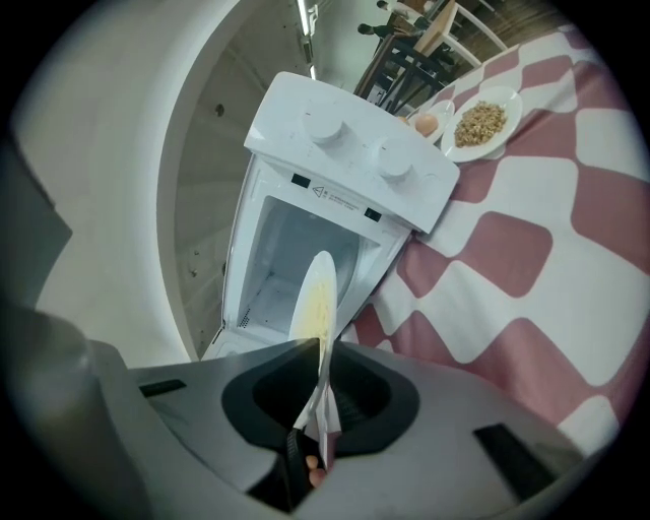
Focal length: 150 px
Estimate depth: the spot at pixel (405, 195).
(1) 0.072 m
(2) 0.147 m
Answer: (2)
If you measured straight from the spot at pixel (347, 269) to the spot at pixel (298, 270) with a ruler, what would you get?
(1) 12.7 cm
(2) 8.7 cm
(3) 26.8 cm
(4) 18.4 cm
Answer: (3)
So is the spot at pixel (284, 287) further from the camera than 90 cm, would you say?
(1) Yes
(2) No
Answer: (2)
